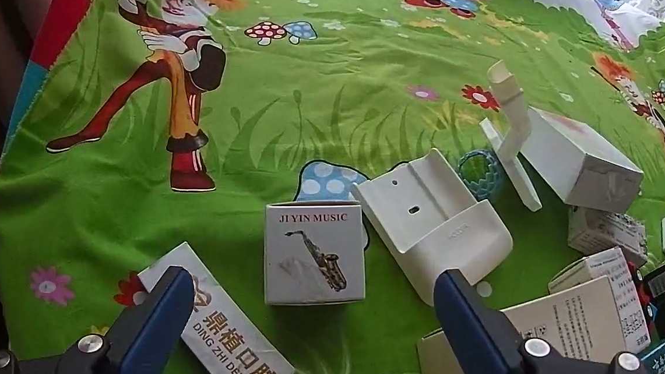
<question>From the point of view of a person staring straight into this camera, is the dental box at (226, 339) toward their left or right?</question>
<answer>Right</answer>
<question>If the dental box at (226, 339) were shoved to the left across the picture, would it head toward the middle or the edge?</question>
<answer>The edge</answer>
